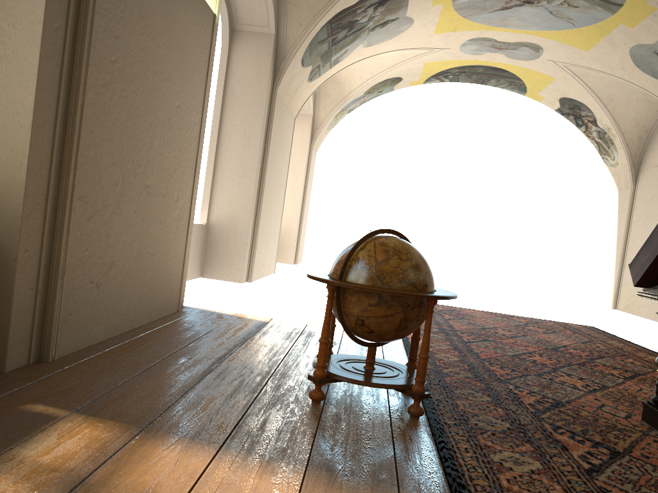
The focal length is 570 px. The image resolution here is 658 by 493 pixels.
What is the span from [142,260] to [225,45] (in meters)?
7.07

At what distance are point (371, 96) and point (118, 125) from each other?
55.1ft

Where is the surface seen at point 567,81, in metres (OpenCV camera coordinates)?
(7.57, -5.62, 18.11)

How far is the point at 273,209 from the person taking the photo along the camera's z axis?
1400 centimetres

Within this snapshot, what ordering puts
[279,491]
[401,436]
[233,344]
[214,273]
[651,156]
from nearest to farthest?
[279,491]
[401,436]
[233,344]
[214,273]
[651,156]

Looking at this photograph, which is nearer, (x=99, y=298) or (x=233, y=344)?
(x=99, y=298)

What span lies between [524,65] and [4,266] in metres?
17.6

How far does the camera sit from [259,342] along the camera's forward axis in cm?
643

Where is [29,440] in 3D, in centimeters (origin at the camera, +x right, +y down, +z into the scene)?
(-164, 100, 312)

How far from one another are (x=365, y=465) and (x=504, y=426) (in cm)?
157

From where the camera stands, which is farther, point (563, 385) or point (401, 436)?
point (563, 385)

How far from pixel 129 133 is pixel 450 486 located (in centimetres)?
425

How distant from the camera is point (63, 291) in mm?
4653

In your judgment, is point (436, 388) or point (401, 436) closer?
point (401, 436)

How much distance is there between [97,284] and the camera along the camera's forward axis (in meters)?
5.28

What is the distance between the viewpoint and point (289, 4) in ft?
38.0

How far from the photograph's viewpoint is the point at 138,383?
436 cm

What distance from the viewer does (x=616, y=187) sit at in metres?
20.6

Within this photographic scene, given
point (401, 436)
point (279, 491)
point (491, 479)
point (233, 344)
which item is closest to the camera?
point (279, 491)

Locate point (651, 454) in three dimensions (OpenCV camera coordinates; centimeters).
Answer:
(242, 148, 427)

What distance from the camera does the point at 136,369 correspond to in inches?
186

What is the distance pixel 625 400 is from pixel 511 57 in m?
14.4

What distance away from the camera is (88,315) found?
5.17 meters
